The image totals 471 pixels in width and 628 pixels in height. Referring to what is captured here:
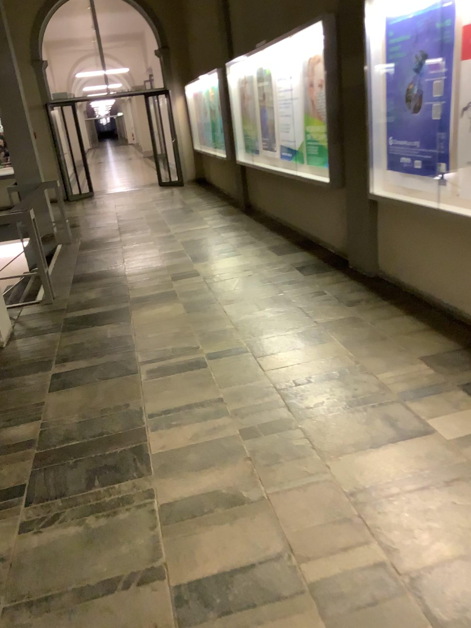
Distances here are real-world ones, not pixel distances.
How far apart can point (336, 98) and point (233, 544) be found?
389 centimetres

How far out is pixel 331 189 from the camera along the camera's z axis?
4.95 metres

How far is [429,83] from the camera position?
334 centimetres

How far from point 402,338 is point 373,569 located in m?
1.91

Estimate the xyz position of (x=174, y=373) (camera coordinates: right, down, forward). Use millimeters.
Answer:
(-391, 427, 3371)

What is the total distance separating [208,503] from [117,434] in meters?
0.79

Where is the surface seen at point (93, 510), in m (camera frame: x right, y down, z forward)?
(-0.61, 0.88, 2.24)

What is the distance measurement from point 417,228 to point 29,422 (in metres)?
2.99

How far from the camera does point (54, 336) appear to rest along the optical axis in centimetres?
420

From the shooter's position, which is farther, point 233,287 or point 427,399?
point 233,287

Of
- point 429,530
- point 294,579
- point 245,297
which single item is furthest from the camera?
point 245,297

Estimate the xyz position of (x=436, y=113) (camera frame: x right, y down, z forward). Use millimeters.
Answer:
(1292, -1241, 3314)

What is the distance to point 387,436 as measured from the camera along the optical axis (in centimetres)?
247

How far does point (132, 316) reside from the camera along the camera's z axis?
4.43m

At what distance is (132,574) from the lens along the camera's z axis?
74.1 inches

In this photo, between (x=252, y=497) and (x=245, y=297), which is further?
(x=245, y=297)

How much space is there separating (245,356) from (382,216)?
6.13 feet

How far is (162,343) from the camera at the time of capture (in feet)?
12.6

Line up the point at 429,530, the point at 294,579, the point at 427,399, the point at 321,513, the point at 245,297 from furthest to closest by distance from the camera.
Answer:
the point at 245,297 → the point at 427,399 → the point at 321,513 → the point at 429,530 → the point at 294,579

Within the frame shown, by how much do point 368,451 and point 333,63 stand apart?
138 inches

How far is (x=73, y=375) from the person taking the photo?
350 cm

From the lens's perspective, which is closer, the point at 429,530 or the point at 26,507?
the point at 429,530

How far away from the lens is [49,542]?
2088mm
